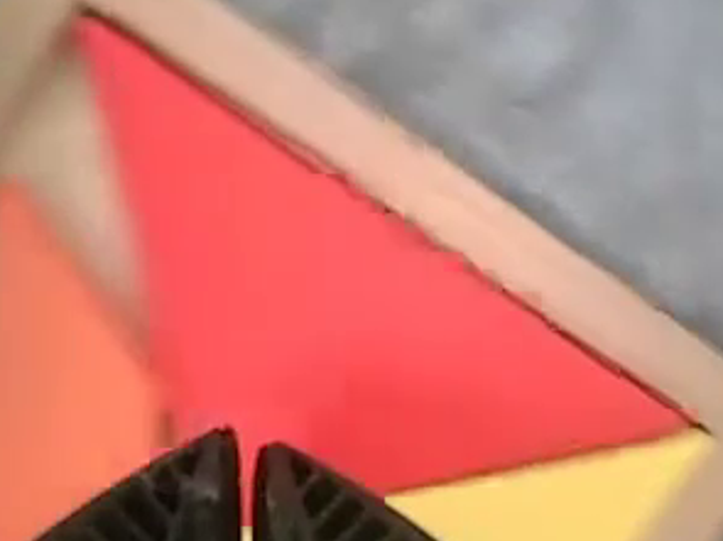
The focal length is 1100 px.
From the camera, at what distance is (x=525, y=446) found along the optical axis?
0.150 meters

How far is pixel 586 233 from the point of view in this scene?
0.521ft

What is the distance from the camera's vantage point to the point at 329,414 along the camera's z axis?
0.148m

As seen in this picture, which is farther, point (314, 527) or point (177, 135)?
point (177, 135)

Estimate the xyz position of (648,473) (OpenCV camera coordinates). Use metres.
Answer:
(0.040, 0.028, 0.154)

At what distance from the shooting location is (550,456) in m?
0.151

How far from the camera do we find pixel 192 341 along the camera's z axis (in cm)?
14.5

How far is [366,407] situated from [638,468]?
39 millimetres

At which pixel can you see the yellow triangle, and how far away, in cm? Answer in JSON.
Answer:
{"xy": [574, 539], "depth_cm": 15.3}

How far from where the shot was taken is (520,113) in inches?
6.16

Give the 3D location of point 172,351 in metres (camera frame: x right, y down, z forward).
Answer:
(-0.025, 0.011, 0.145)

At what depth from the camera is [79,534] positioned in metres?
0.102

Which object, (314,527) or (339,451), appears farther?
(339,451)

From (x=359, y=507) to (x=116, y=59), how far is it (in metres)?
0.065

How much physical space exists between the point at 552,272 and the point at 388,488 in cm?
3.7

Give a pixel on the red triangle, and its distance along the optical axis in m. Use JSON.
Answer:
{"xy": [329, 319], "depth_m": 0.146}

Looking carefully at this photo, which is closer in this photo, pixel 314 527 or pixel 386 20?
pixel 314 527

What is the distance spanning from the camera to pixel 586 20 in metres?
0.156
